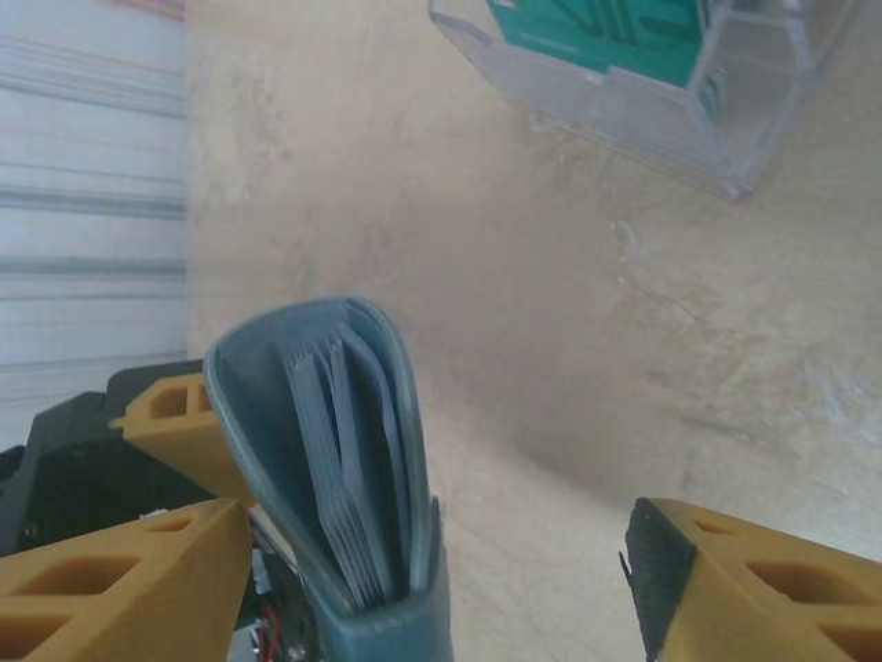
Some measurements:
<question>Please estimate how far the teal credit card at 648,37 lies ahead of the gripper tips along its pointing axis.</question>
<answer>8.5 centimeters</answer>
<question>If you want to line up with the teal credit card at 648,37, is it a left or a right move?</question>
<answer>Right</answer>
